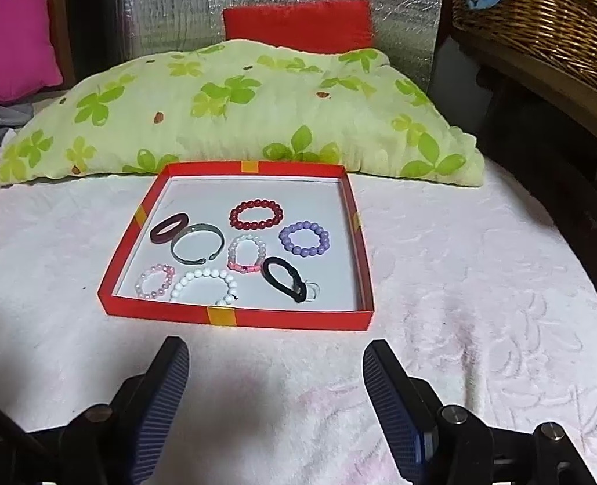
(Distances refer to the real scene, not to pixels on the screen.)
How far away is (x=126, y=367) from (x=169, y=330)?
0.056 meters

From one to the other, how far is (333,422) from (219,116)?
442mm

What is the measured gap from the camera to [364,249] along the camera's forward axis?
0.380 meters

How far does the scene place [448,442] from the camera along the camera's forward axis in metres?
0.070

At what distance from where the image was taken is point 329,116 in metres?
0.510

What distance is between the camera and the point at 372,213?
1.586ft

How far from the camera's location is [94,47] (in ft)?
2.882

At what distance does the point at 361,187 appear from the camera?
533 mm

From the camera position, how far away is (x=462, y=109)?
3.350ft

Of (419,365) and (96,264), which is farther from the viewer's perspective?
(96,264)

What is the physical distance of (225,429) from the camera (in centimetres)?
25.1

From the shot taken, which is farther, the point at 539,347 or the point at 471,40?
the point at 471,40

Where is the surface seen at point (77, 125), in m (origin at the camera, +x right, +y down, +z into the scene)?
(-0.373, -0.205, 0.501)

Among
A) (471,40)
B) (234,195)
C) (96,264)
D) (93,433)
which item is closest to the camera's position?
(93,433)

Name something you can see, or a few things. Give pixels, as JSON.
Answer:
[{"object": "small pale pink bracelet", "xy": [155, 281]}, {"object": "red bead bracelet", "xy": [256, 213]}, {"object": "dark maroon bangle", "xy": [169, 228]}, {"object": "grey open bangle", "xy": [197, 243]}, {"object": "white bead bracelet", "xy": [206, 287]}, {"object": "black hair tie", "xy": [285, 280]}]

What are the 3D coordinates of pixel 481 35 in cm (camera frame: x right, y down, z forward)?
(40.8, -45.2, 61.0)

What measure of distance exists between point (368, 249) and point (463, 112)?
872mm

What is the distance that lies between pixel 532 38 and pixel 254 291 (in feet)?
2.291
